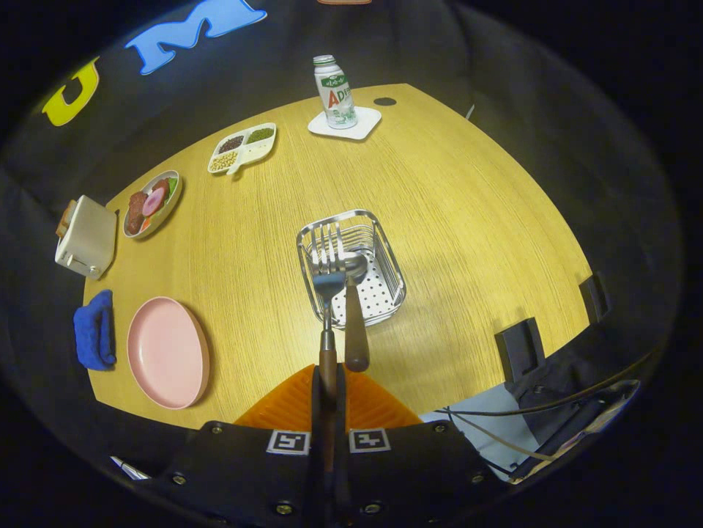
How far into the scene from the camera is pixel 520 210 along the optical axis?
31.4 cm

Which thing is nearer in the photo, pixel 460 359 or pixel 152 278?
pixel 460 359

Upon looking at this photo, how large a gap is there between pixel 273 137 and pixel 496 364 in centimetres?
61.6

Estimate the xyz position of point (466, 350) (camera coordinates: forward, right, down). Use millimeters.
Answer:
(240, 136, 113)

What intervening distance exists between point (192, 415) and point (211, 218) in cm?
39.3

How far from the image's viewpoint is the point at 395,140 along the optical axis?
41.4 cm

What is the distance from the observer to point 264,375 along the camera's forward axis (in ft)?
0.83

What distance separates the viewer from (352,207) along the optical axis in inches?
13.74

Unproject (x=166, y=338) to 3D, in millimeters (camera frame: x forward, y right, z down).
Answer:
(286, -297, 136)

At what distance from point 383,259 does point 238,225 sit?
0.25 metres

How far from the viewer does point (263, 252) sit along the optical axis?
335 millimetres

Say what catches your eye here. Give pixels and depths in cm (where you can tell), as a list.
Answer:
- toaster (86, 236)
- wooden table (441, 198): 33.8 cm

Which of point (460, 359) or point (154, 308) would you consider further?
point (154, 308)

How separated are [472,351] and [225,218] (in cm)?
44.4

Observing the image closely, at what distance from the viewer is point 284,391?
10.1 centimetres

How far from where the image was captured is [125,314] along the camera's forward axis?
319 mm

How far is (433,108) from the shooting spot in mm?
464

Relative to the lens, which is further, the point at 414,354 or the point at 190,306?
the point at 190,306
